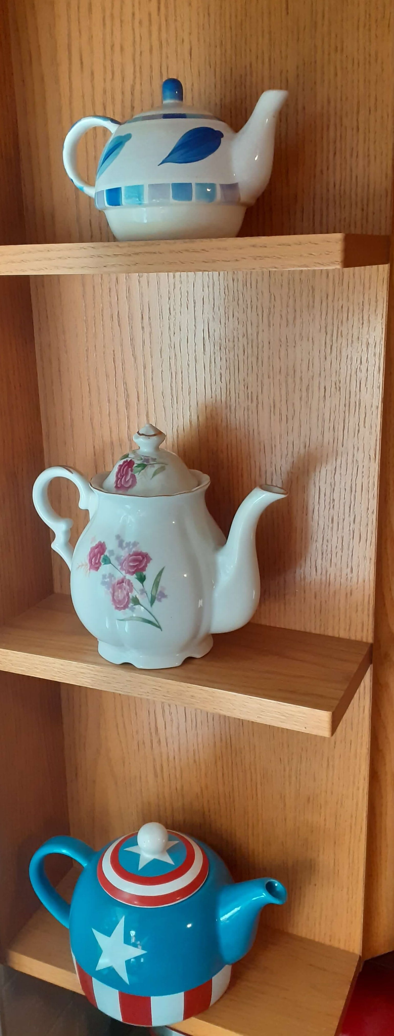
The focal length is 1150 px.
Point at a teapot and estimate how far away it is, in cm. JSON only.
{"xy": [154, 921], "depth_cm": 102.3}
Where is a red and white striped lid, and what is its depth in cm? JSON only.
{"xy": [152, 867], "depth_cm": 105.6}
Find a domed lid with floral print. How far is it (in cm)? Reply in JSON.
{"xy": [150, 469], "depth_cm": 97.7}
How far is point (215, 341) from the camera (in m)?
1.033
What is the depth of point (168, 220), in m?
0.884
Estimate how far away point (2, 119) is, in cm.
104.8
